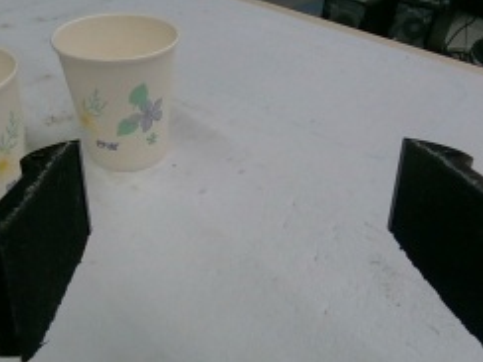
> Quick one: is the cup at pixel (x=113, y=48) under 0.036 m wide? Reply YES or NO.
NO.
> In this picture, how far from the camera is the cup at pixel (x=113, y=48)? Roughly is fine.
About 28 cm from the camera.
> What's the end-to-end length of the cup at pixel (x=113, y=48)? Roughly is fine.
That's around 10 cm.
